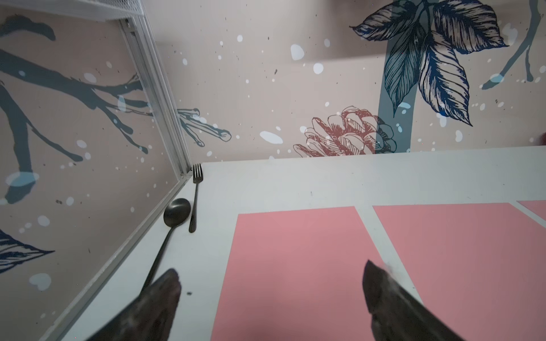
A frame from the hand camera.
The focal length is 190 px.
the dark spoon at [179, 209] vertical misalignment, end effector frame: 0.136 m down
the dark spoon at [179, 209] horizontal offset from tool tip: 0.170 m left
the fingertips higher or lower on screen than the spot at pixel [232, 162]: lower
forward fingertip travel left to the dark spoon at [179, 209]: 0.219 m
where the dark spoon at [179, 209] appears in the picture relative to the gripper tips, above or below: above
